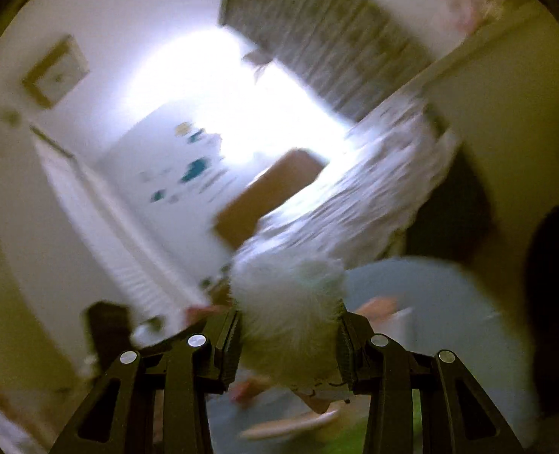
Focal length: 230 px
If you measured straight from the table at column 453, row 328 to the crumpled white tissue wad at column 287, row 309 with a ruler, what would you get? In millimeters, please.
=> 220 millimeters.
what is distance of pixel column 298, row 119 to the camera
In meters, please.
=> 2.591 meters.
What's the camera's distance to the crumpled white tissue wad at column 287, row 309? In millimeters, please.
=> 100 millimeters.
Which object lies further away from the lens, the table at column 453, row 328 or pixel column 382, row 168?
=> Pixel column 382, row 168.
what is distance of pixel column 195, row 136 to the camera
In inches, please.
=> 104.8 inches.
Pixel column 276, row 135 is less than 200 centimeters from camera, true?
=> Nope.
